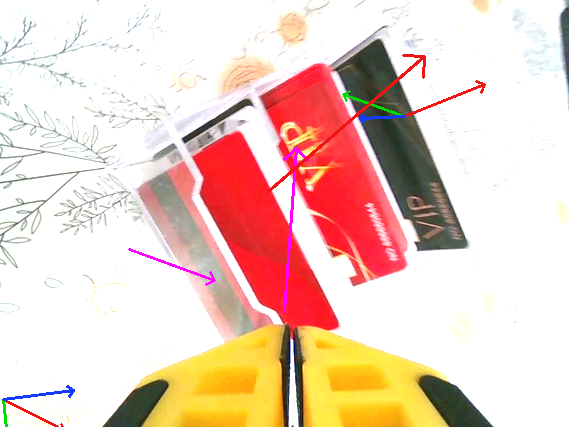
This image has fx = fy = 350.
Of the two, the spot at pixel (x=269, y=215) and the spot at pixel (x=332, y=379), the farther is the spot at pixel (x=269, y=215).
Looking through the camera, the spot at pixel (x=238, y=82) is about 18.4cm away.
